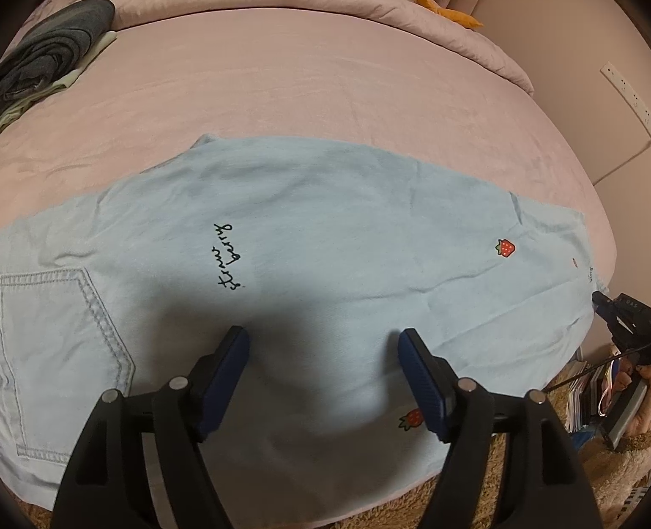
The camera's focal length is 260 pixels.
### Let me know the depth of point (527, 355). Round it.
around 14 centimetres

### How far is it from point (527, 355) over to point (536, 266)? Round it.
around 8 centimetres

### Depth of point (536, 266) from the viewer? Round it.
around 17 centimetres

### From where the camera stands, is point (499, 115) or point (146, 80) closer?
point (146, 80)

